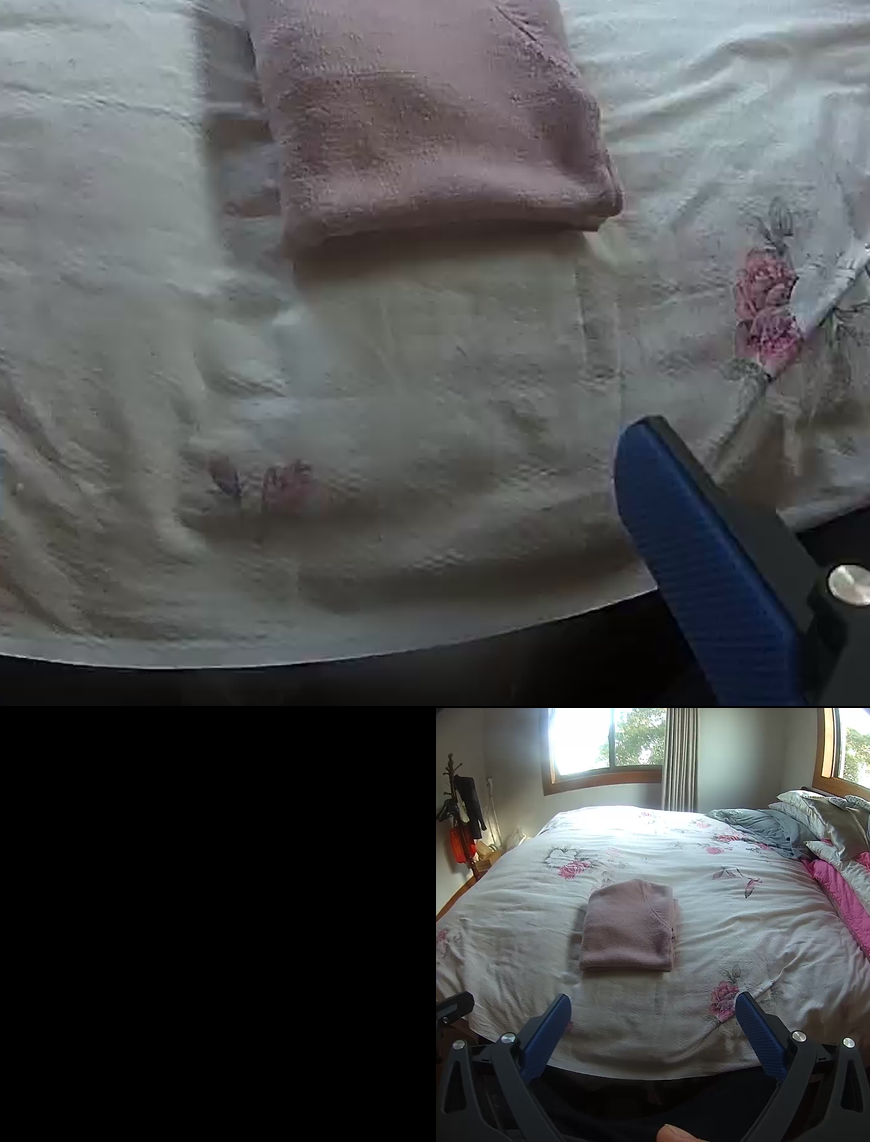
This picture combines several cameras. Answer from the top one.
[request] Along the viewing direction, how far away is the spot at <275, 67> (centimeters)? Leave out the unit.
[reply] 42
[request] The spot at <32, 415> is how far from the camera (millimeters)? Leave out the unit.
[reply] 344
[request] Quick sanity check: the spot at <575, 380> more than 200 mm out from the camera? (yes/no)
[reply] yes
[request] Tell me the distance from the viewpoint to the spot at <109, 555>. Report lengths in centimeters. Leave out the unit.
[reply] 36
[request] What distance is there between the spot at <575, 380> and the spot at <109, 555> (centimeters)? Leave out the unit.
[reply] 28
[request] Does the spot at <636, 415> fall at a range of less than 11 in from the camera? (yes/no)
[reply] no
